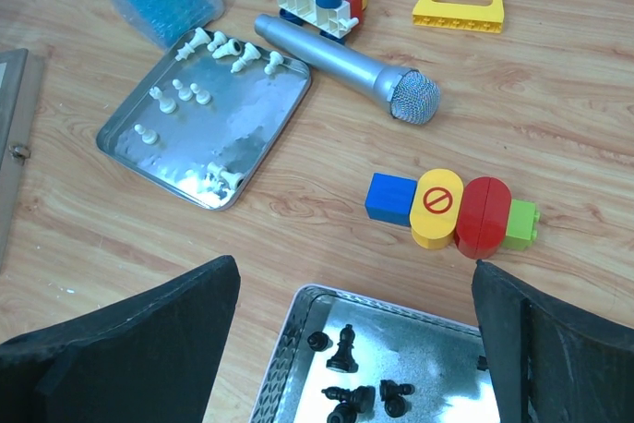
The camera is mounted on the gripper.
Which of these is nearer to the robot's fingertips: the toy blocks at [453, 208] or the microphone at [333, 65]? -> The toy blocks.
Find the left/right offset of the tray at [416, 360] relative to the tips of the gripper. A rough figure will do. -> Right by 4 centimetres.
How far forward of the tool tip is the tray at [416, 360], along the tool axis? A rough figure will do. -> 3 centimetres.
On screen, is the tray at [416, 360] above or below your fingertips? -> Below.
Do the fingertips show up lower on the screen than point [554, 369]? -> No.
